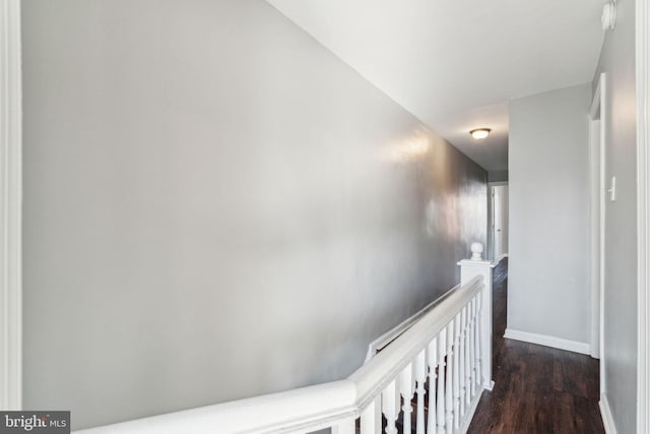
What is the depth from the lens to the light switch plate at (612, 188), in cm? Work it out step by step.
Edges: (612, 176), (612, 201)
Physical size parallel to the image plane ≈ 12.8 cm
Apparent size = 201 - 176 = 25 px
Focal length ≈ 310 px
Distance from the camera = focal length · physical size / apparent size = 310 · 12.8 / 25 = 158.7 cm
